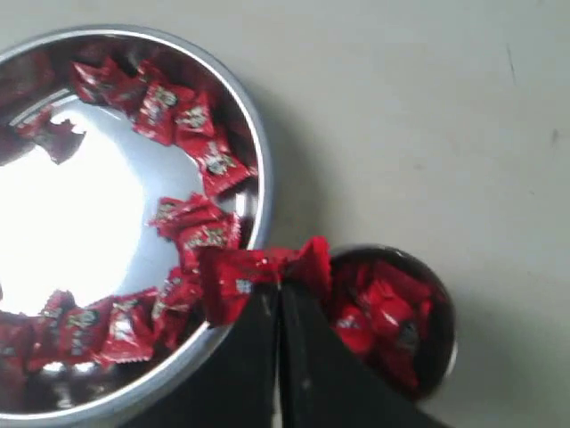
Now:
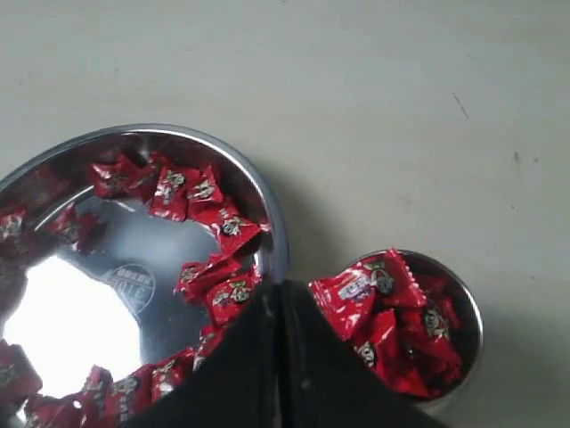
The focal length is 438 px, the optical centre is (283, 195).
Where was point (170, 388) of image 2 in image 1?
[128, 330]
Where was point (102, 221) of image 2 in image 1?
[80, 131]
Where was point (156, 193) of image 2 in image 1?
[142, 110]
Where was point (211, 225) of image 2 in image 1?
[197, 158]
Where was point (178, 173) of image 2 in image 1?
[169, 91]
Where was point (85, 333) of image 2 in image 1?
[51, 251]
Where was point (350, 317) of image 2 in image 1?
hidden
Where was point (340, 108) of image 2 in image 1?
[367, 41]
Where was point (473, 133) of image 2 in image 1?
[513, 100]
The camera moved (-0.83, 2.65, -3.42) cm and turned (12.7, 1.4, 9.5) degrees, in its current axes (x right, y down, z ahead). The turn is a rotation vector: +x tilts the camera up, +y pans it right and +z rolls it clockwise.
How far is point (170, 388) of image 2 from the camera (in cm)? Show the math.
Same point in image 1: (128, 330)
Lens distortion: small
With the camera's turn undone = (128, 330) rotated by (-12.7, -1.4, -9.5) degrees = (134, 477)
Shift in y = 477 - 388 = 89 px
Pixels from centre = 477 - 195 = 282 px
Depth = (focal length · move down - pixels from centre · move ahead) / shift = (438 · 2.65 - 282 · (-3.42)) / 89 = (1160.7 - (-964.44)) / 89 = 2125.14 / 89 = 23.9 cm
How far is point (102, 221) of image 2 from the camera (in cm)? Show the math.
Same point in image 1: (80, 131)
Lens distortion: small
With the camera's turn undone = (80, 131) rotated by (-12.7, -1.4, -9.5) degrees = (67, 264)
Shift in y = 264 - 221 = 43 px
Pixels from centre = 264 - 195 = 69 px
Depth = (focal length · move down - pixels from centre · move ahead) / shift = (438 · 2.65 - 69 · (-3.42)) / 43 = (1160.7 - (-235.98)) / 43 = 1396.68 / 43 = 32.5 cm
